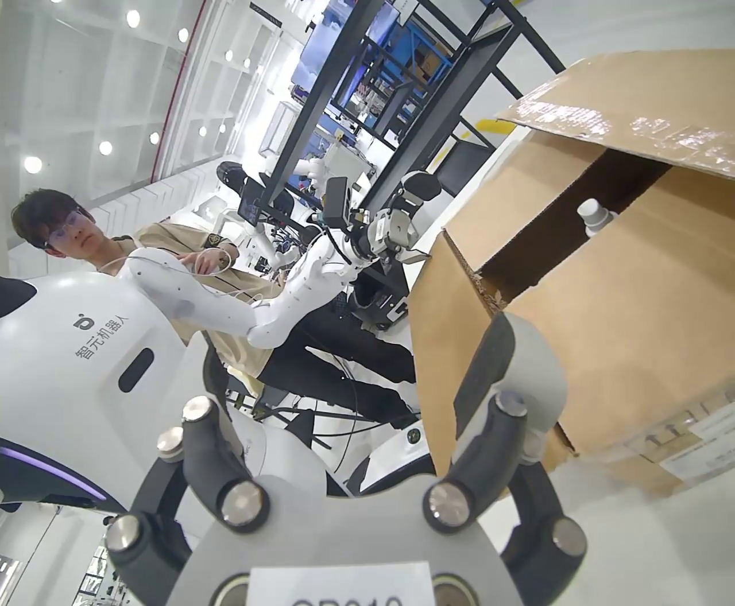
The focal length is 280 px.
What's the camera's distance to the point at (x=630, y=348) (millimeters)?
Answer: 136 mm from the camera.
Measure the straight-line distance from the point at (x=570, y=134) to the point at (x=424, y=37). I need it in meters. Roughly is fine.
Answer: roughly 4.40 m
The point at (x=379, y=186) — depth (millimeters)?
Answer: I'd say 1082 mm.
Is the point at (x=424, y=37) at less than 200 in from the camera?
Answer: yep
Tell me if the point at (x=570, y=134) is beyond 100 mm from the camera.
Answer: yep
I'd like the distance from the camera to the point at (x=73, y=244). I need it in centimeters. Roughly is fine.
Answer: 89 cm or so.
